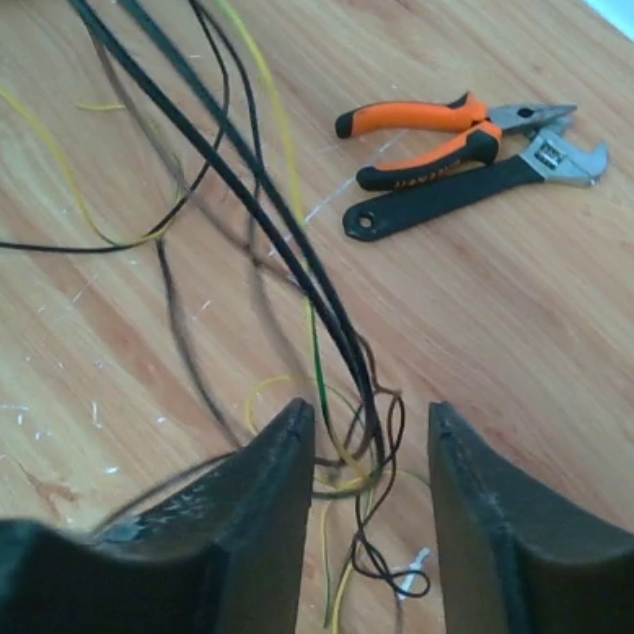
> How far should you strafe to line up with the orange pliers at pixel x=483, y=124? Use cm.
Best guess: 7.2 centimetres to the right.
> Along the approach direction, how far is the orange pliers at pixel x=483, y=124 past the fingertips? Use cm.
That'd be 26.6 centimetres.
